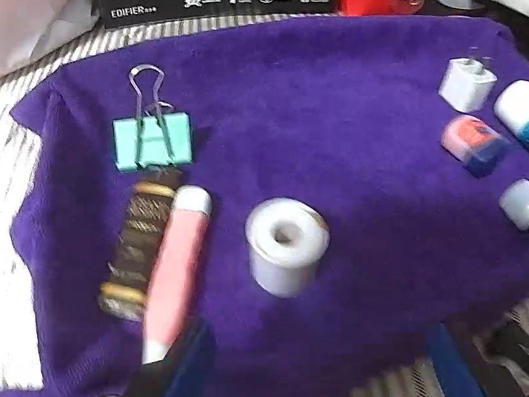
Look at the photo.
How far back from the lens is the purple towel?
24.5 cm.
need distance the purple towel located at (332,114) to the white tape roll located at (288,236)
11.1 cm.
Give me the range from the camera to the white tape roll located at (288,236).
16.3 cm.
